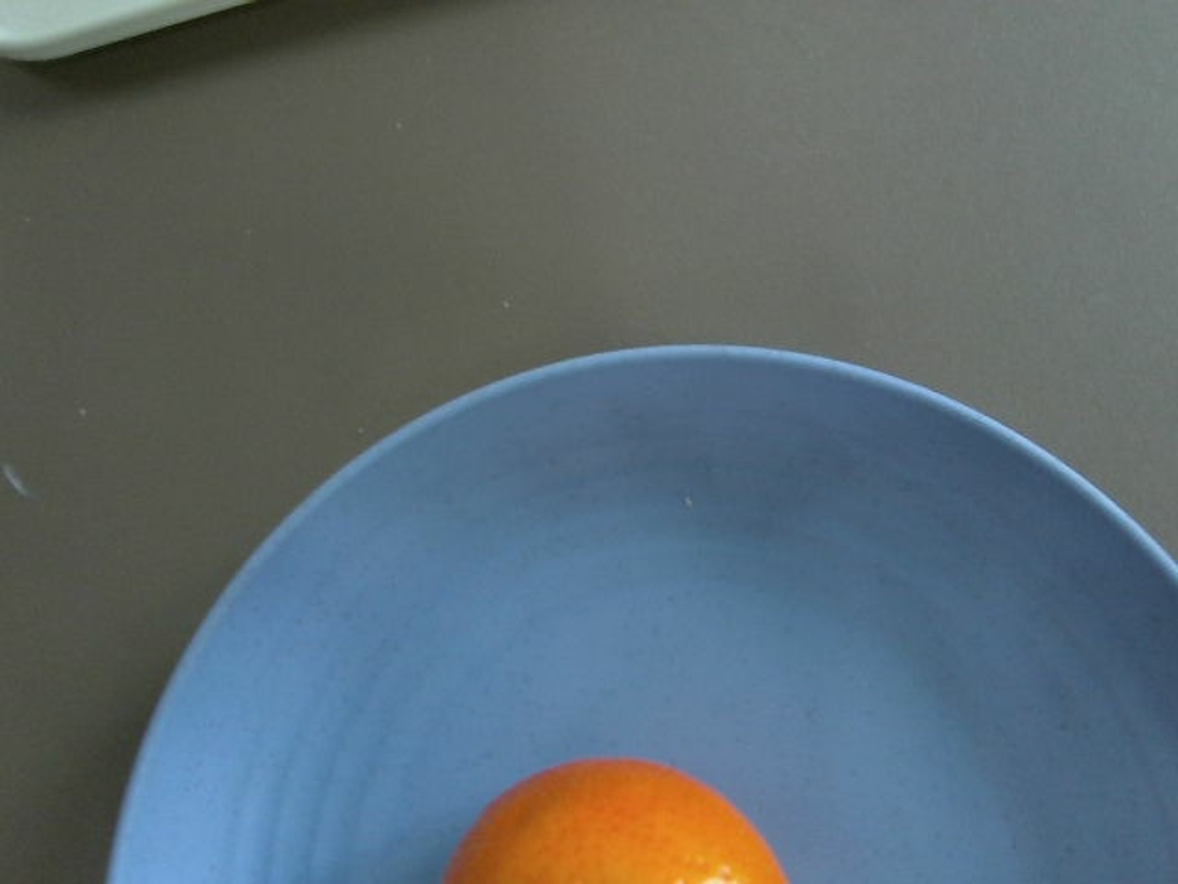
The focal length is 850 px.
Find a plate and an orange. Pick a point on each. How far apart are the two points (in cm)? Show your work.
Plate: at (779, 575), depth ≈ 19.3 cm
Orange: at (599, 820), depth ≈ 15.1 cm
Gap across the image ≈ 5.5 cm
Depth gap = 19.3 − 15.1 = 4.2 cm
Distance = √(gap across the image² + depth gap²) = √(5.5² + 4.2²) = 6.9 cm
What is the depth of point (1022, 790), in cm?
18.1
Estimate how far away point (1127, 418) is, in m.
0.202
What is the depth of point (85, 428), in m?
0.223
